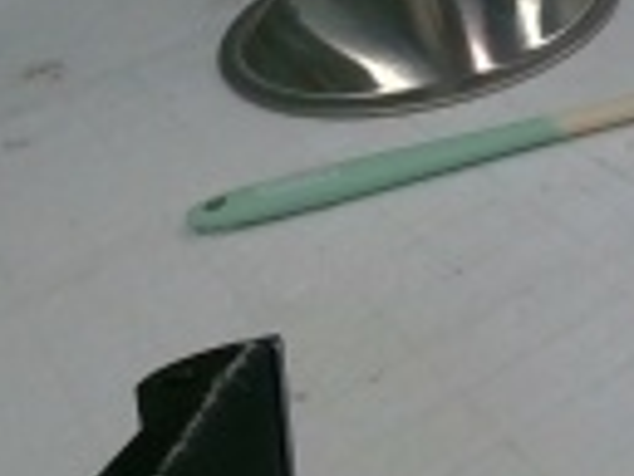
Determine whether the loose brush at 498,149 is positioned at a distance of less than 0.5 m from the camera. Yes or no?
yes
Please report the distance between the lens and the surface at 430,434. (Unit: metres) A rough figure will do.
roughly 0.23 m
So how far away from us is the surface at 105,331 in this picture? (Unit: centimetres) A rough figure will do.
roughly 30 cm
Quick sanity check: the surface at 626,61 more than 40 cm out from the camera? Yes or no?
no
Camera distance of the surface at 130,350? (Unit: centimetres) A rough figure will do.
roughly 29 cm
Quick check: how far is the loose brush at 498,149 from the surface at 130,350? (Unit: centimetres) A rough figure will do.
roughly 12 cm
